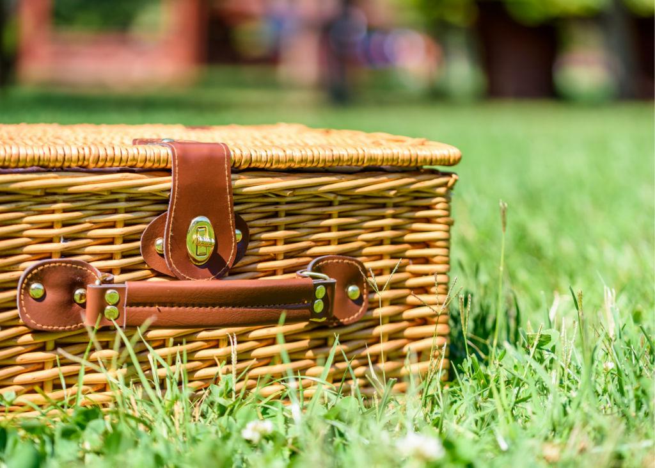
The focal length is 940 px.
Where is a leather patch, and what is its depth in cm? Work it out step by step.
Location: (55, 294)
Opposite edges: (29, 326), (82, 262)
Size in pixels = √((82 - 29)² + (326 - 262)²) = 83 px
Physical size ≈ 4.8 cm
Depth = focal length · physical size / size in pixels = 940 · 4.8 / 83 = 54.4 cm
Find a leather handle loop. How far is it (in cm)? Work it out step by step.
Location: (188, 298)
Opposite edges: (18, 300), (366, 295)
Size in pixels = √((366 - 18)² + (300 - 295)²) = 348 px
Physical size ≈ 20.5 cm
Depth = focal length · physical size / size in pixels = 940 · 20.5 / 348 = 55.4 cm
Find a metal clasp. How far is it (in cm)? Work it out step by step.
Location: (200, 240)
Opposite edges: (199, 264), (201, 216)
Size in pixels = √((201 - 199)² + (264 - 216)²) = 48 px
Physical size ≈ 2.8 cm
Depth = focal length · physical size / size in pixels = 940 · 2.8 / 48 = 54.8 cm
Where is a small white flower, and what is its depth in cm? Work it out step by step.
Location: (420, 447)
Opposite edges: (397, 443), (443, 451)
Size in pixels = √((443 - 397)² + (451 - 443)²) = 47 px
Physical size ≈ 2.3 cm
Depth = focal length · physical size / size in pixels = 940 · 2.3 / 47 = 46.0 cm
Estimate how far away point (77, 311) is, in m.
0.55
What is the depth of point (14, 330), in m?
0.54
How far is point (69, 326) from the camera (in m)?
0.55
